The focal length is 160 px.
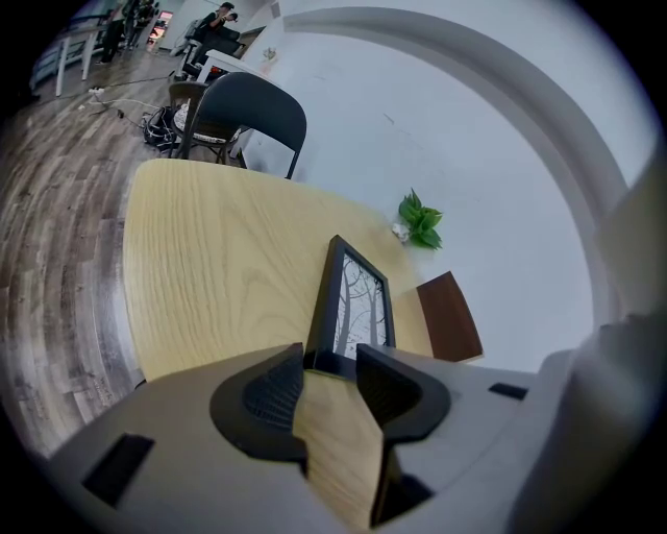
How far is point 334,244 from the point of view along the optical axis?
0.193m

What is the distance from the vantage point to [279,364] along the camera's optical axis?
81 mm

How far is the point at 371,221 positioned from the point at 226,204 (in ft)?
1.139

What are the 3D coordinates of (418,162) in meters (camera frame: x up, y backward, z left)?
(0.376, -0.463, -0.303)

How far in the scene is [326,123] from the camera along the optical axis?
0.642m

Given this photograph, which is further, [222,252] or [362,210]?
[362,210]

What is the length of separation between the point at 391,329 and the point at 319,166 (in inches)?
31.13

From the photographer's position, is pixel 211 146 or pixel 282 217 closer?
pixel 282 217

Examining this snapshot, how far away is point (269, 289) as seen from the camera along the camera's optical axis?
0.390 ft

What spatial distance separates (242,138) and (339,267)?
167.1 cm

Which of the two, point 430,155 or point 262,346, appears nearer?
point 262,346

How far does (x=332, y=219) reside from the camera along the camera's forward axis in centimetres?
25.1

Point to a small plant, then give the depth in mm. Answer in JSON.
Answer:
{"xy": [420, 219], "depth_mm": 440}

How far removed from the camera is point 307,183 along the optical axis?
75.9 centimetres

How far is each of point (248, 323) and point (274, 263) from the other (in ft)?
0.188

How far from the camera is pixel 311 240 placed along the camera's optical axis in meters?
0.185

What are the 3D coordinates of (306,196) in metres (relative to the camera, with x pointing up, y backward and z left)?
(0.110, -0.231, 0.042)

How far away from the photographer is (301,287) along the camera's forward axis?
5.60 inches
